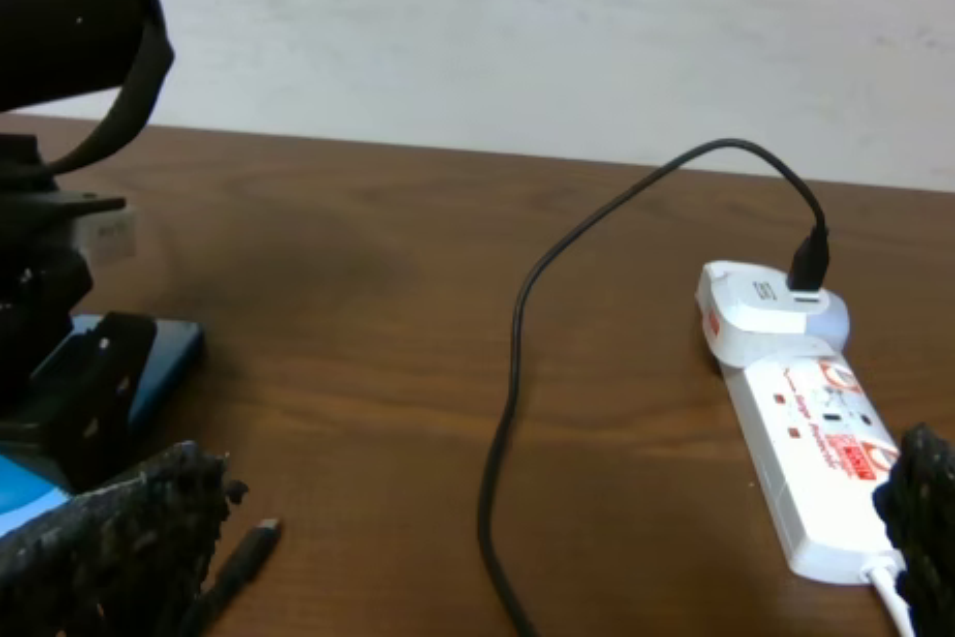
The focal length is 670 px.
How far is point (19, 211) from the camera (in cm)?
25.5
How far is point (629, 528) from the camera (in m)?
0.281
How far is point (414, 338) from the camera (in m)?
0.377
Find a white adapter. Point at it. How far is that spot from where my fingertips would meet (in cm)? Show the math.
Where the fingertips would meet: pixel (538, 508), depth ≈ 9.5 cm
White adapter: pixel (778, 329), depth ≈ 34.3 cm
Ahead = object depth − fingertip depth = 34.3 − 9.5 = 24.8 cm
Right of the fingertips ≈ 12.2 cm
Down from the fingertips ≈ 0.0 cm
Straight-line distance = √(ahead² + right² + down²) = √(24.8² + 12.2² + 0.0²) = 27.6 cm
